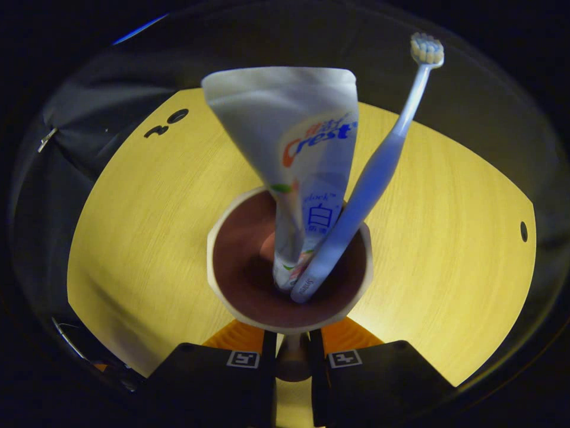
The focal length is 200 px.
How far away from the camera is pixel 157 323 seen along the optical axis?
18.0cm

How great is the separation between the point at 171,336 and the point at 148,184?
26.8 centimetres

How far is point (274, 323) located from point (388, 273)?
0.556ft

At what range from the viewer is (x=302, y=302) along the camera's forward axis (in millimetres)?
97

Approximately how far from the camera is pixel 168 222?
0.229 meters

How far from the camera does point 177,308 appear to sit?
188 mm

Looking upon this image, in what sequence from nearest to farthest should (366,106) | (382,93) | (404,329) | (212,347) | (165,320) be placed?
1. (212,347)
2. (404,329)
3. (165,320)
4. (382,93)
5. (366,106)

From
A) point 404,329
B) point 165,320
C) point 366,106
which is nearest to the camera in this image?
point 404,329

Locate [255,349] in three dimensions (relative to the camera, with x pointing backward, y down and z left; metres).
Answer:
(-0.067, 0.072, 0.015)

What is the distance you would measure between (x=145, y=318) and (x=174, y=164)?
0.916 ft

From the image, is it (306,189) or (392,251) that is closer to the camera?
(306,189)

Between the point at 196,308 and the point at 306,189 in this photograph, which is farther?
the point at 196,308

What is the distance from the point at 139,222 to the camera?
0.764ft

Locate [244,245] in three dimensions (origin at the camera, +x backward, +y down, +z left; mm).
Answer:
(-104, 20, 23)

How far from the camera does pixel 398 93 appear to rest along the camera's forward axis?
8.03 inches

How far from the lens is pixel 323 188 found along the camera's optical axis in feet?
0.210

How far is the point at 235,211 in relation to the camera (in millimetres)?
88

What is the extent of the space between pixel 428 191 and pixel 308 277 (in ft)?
0.792

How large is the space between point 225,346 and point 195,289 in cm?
15.4

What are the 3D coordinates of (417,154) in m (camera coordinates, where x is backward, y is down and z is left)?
(-0.236, -0.110, -0.209)

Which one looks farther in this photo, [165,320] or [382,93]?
[382,93]

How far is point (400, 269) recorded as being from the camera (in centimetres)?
18.6

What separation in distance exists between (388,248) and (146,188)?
0.369m
